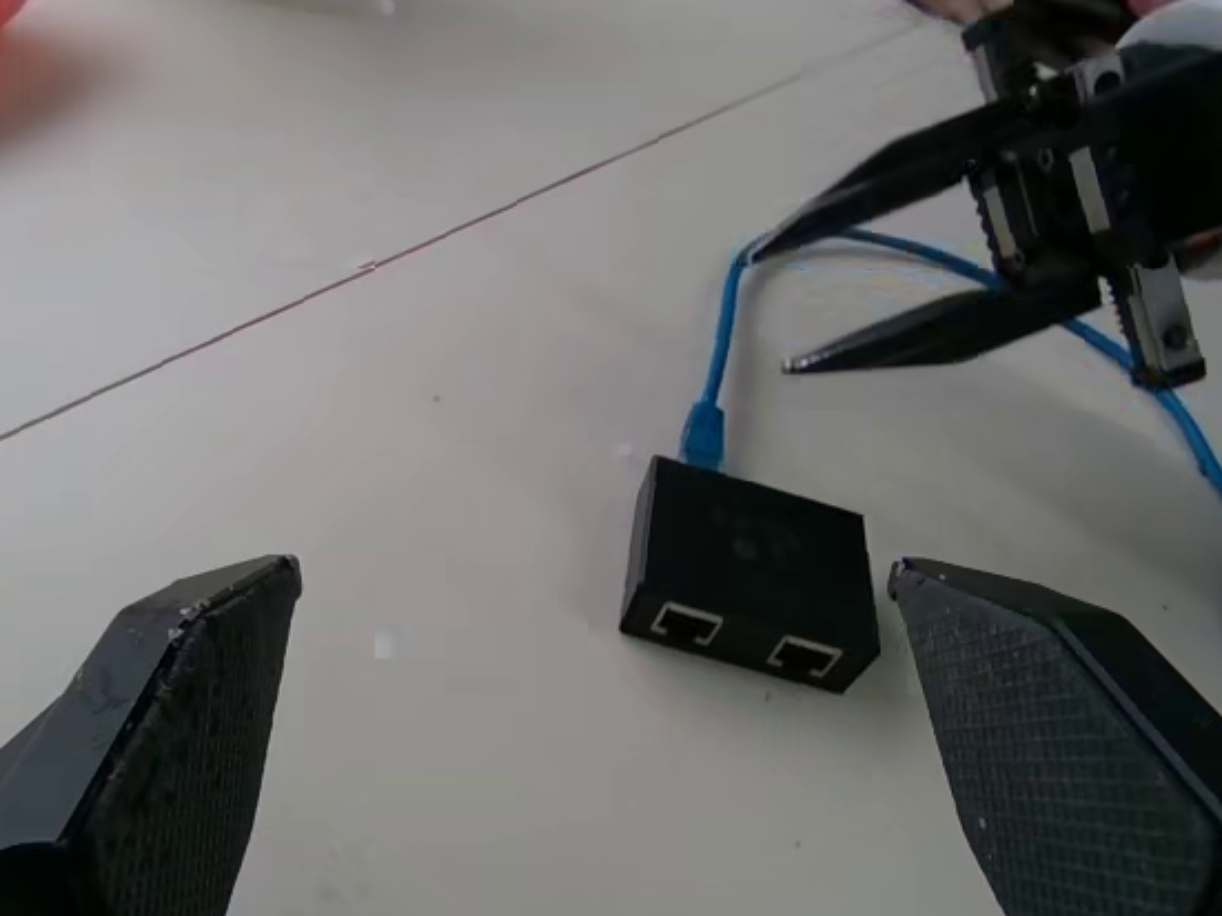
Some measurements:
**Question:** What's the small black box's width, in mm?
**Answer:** 57 mm, roughly.

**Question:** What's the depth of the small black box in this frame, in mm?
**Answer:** Looks like 195 mm.

